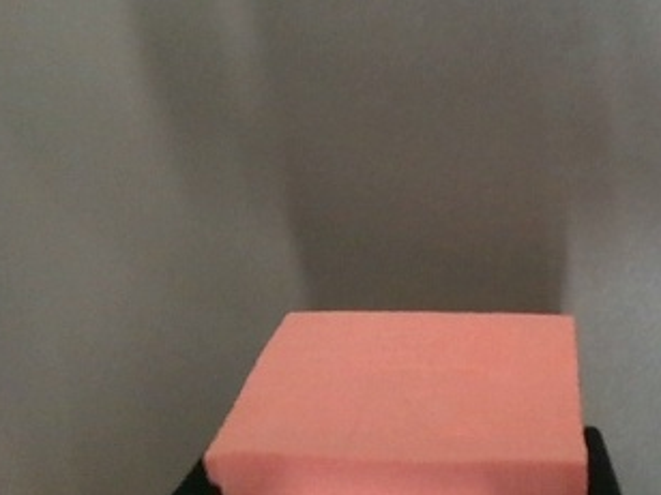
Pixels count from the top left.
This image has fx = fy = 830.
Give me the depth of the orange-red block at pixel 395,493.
around 127 mm
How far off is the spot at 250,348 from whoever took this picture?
around 237 mm
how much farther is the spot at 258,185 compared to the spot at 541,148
around 30 mm
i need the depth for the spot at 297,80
around 210 mm
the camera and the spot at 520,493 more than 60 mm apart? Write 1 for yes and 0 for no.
1
